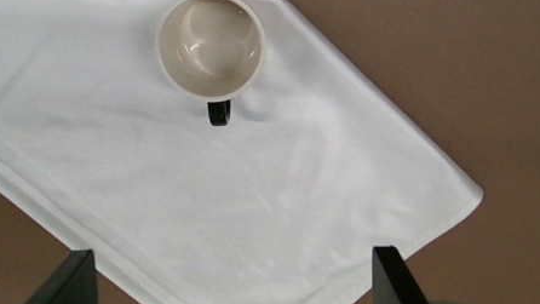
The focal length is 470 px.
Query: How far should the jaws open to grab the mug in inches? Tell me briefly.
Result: About 4.0 inches across.
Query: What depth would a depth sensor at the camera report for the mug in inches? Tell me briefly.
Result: 18.4 inches or so.
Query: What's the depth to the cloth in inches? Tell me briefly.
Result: Looks like 18.6 inches.
